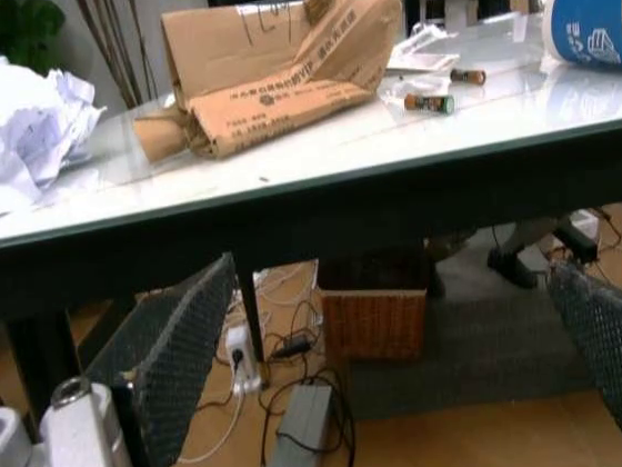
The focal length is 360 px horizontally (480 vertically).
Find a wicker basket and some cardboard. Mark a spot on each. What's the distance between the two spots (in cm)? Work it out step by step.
Wicker basket: at (372, 319), depth ≈ 105.4 cm
Cardboard: at (257, 72), depth ≈ 32.9 cm
Difference in the image plane ≈ 30.2 cm
Depth difference = 105.4 − 32.9 = 72.5 cm
Straight-line distance = √(difference in the image plane² + depth difference²) = √(30.2² + 72.5²) = 78.5 cm
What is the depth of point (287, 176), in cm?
22.2
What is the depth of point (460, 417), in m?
1.068
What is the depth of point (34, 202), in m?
0.264
